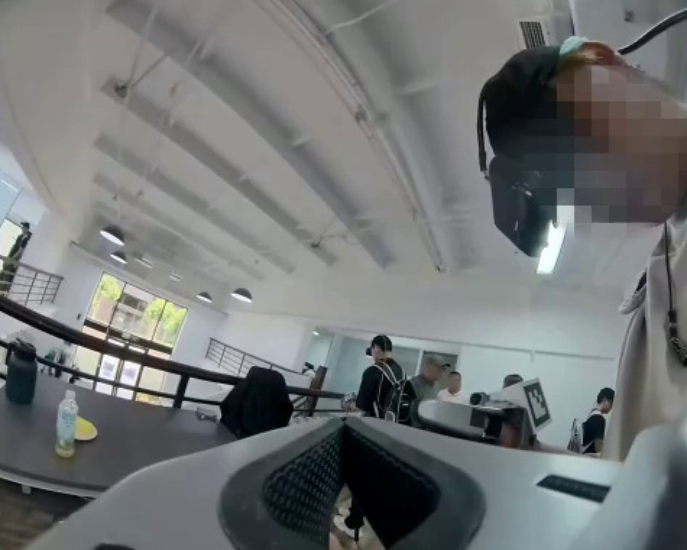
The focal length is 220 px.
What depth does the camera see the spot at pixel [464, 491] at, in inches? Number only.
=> 1.5
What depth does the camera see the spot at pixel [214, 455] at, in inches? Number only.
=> 2.2
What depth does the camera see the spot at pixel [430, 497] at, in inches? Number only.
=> 1.7
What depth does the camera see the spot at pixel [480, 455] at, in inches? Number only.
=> 2.1
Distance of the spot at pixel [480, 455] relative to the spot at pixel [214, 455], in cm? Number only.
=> 9.8
